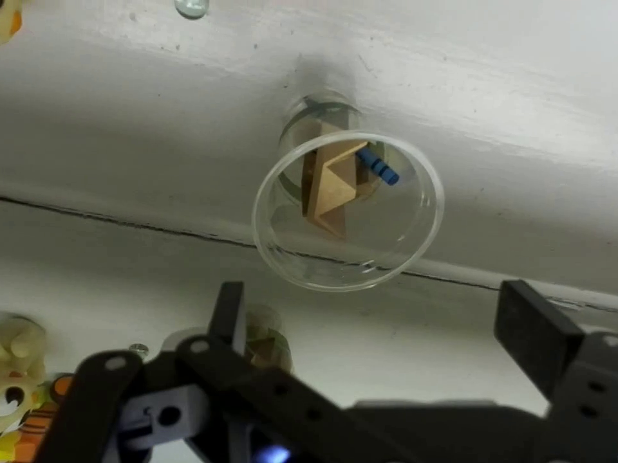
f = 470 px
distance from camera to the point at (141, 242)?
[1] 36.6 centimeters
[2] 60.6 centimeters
1
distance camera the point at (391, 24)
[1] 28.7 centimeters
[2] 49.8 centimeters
1
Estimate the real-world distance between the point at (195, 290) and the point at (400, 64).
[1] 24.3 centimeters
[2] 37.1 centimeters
1
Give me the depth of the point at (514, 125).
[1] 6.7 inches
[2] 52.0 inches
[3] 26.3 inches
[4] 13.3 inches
4
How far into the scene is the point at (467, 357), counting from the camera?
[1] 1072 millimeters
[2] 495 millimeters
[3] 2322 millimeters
2
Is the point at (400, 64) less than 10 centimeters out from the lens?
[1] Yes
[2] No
2
